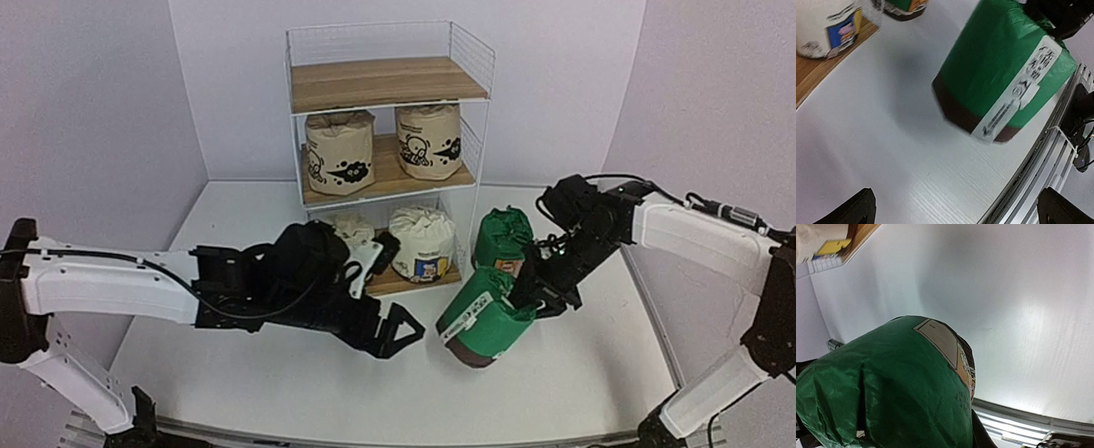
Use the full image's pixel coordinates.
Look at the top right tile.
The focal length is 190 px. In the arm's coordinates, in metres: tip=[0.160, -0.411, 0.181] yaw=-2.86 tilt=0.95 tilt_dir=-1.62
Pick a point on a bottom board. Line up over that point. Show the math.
Bottom board: at (799, 83)
Going straight down, the gripper lands at: (904, 190)
Gap right in the picture ≈ -0.178 m
Gap up in the picture ≈ 0.122 m
Picture right, in the arm's axes = (cos(yaw), sin(yaw)) = (cos(-2.86), sin(-2.86)) = (-0.961, -0.278)
Picture up, in the arm's axes = (-sin(yaw), cos(yaw)) = (0.278, -0.961)
Move = gap right * picture right + gap up * picture up = -0.178 * (-0.961, -0.278) + 0.122 * (0.278, -0.961) = (0.205, -0.068) m
Goal = tip + move = (0.160, -0.411) + (0.205, -0.068) = (0.365, -0.479) m
Distance to move = sqrt(0.205^2 + (-0.068)^2) = 0.216 m
Lined up before moving (within 0.02 m)? 0.216 >= 0.02, so no
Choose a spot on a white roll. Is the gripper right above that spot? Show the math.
White roll: at (821, 9)
Going straight down, the gripper lands at: (904, 190)
Gap right in the picture ≈ -0.141 m
Gap up in the picture ≈ 0.170 m
Picture right, in the arm's axes = (cos(yaw), sin(yaw)) = (cos(-2.86), sin(-2.86)) = (-0.961, -0.278)
Picture up, in the arm's axes = (-sin(yaw), cos(yaw)) = (0.278, -0.961)
Move = gap right * picture right + gap up * picture up = -0.141 * (-0.961, -0.278) + 0.170 * (0.278, -0.961) = (0.183, -0.124) m
Goal = tip + move = (0.160, -0.411) + (0.183, -0.124) = (0.343, -0.535) m
Distance to move = sqrt(0.183^2 + (-0.124)^2) = 0.221 m
Lined up (within 0.02 m)? 0.221 >= 0.02, so no
